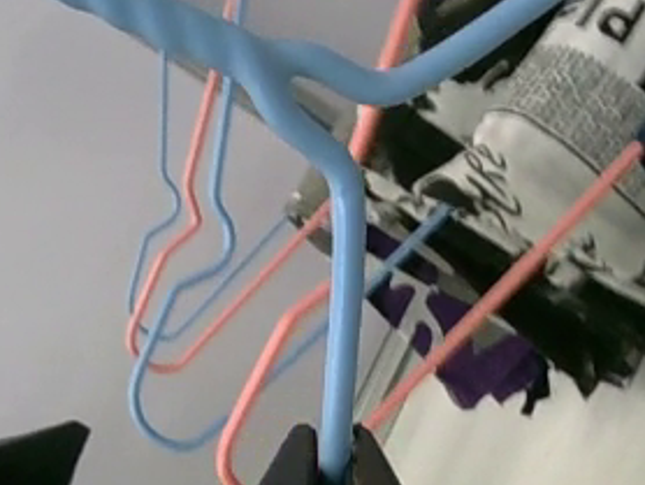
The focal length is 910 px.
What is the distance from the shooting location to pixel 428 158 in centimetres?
44.6

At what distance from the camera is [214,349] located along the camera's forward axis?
90.3 cm

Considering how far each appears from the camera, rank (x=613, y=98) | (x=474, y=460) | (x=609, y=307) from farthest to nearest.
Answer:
(x=474, y=460) → (x=609, y=307) → (x=613, y=98)

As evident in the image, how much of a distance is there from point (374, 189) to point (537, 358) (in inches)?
8.54

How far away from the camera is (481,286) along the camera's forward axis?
494 millimetres

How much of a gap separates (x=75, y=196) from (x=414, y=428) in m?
0.38

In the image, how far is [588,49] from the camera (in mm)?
364

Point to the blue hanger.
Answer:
(335,328)

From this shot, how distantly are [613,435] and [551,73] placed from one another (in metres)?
0.36

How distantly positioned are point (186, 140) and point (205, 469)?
1.084 ft

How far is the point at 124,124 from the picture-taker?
842mm

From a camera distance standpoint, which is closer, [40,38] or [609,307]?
[609,307]

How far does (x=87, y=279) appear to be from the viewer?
84.5 cm

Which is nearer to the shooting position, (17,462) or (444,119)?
(444,119)

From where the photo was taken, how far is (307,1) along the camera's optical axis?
91.8cm

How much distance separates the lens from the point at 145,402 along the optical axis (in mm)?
879

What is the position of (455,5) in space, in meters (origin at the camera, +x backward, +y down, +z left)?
(-0.453, -0.114, -0.065)

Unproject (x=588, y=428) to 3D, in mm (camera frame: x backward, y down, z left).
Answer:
(-658, 138, -197)
